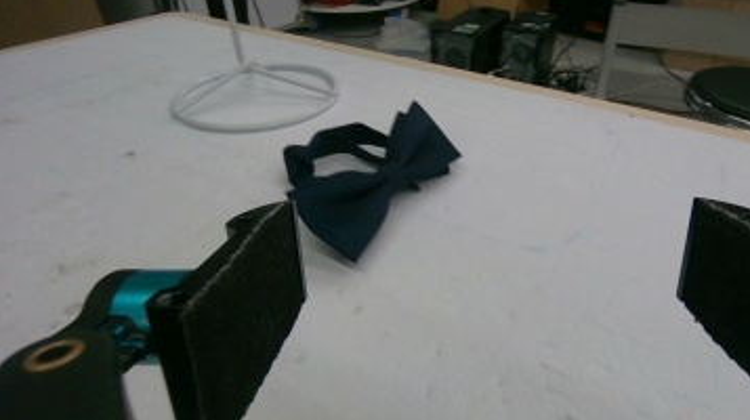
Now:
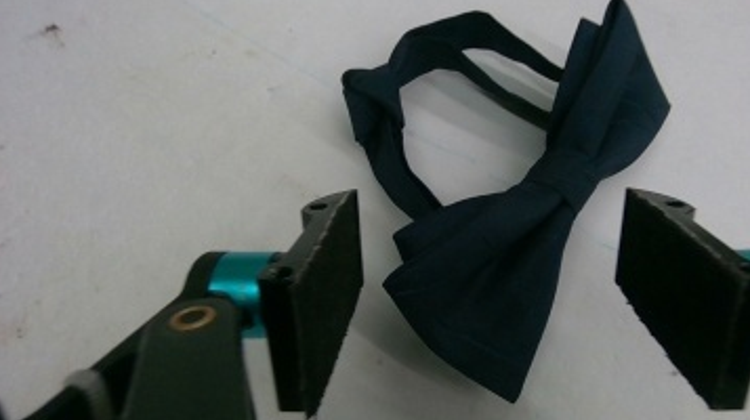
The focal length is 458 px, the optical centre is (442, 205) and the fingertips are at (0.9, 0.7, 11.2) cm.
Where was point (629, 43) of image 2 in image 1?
[421, 118]
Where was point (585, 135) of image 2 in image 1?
[398, 153]
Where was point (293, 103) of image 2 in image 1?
[258, 173]
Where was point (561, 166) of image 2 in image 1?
[387, 168]
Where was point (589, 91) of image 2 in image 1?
[400, 137]
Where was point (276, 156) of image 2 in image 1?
[244, 192]
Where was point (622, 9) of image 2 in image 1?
[416, 105]
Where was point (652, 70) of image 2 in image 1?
[444, 135]
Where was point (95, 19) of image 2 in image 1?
[154, 149]
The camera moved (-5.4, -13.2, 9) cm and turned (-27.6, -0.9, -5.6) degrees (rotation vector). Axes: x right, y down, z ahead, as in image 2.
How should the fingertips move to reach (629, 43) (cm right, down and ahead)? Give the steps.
Match in image 1: (421, 118)
Lens distortion: small
Without the rotation = (421, 118) rotated by (27.6, 0.9, 5.6) degrees = (448, -159)
Shift in y = -159 - 43 = -202 px
Pixels from centre = -159 - 205 = -364 px
Depth = (focal length * move down - pixels from centre * move ahead) / shift = (458 * (-13.2) - (-364) * 9) / (-202) = (-6045.6 - (-3276)) / (-202) = -2769.6 / (-202) = 13.7 cm
Right of the camera = (x - centre x) * depth / focal length = (629 - 442) * 13.7 / 458 = 5.6 cm
Down from the camera = (y - centre y) * depth / focal length = (43 - 205) * 13.7 / 458 = -4.8 cm
Offset = (right, down, depth) - fingertips = (5.6, -4.8, 13.7) - (0.9, 0.7, 11.2) = (4.7, -5.5, 2.5) cm
Between the fingers? no
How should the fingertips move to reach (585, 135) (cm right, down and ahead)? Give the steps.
Match in image 1: (398, 153)
Lens distortion: small
Without the rotation = (398, 153) rotated by (27.6, 0.9, 5.6) degrees = (416, -109)
Shift in y = -109 - 135 = -244 px
Pixels from centre = -109 - 205 = -314 px
Depth = (focal length * move down - pixels from centre * move ahead) / shift = (458 * (-13.2) - (-314) * 9) / (-244) = (-6045.6 - (-2826)) / (-244) = -3219.6 / (-244) = 13.2 cm
Right of the camera = (x - centre x) * depth / focal length = (585 - 442) * 13.2 / 458 = 4.1 cm
Down from the camera = (y - centre y) * depth / focal length = (135 - 205) * 13.2 / 458 = -2.0 cm
Offset = (right, down, depth) - fingertips = (4.1, -2.0, 13.2) - (0.9, 0.7, 11.2) = (3.2, -2.7, 2.0) cm
Between the fingers? no
